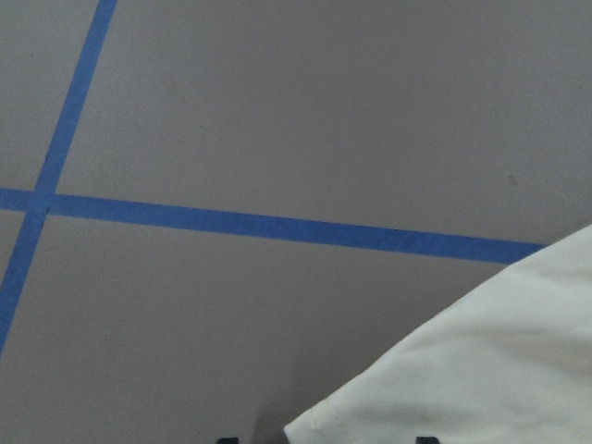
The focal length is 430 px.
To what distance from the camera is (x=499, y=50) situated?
20.5 cm

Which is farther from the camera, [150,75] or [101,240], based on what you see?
[150,75]

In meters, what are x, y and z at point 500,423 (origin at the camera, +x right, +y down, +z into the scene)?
(0.071, 0.069, 0.149)

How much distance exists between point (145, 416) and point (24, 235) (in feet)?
0.314

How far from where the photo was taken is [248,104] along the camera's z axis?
0.203 meters

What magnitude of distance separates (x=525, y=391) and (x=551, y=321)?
1.10 inches

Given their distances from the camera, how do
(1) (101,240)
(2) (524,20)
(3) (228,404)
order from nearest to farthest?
(3) (228,404) → (1) (101,240) → (2) (524,20)

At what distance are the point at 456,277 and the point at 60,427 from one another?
0.163 meters

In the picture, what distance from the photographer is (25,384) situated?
0.168 meters

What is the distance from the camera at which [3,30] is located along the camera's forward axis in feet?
0.745

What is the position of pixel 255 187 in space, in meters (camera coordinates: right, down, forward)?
(-0.018, -0.016, 0.189)

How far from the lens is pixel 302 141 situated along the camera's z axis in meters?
0.195

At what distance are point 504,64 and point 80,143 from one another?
0.665ft

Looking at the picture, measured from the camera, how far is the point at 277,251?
179 millimetres

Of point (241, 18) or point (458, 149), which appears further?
point (241, 18)

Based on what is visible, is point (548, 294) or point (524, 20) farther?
point (524, 20)

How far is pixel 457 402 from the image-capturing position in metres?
0.152

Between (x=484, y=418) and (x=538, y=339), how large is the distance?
0.035m

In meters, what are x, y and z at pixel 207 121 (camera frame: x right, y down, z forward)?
(-0.042, -0.048, 0.201)

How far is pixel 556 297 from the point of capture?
0.533 feet

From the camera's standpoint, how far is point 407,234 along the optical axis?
0.179 m

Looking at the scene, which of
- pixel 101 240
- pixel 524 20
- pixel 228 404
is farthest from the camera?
pixel 524 20

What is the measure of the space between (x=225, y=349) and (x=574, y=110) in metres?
0.184
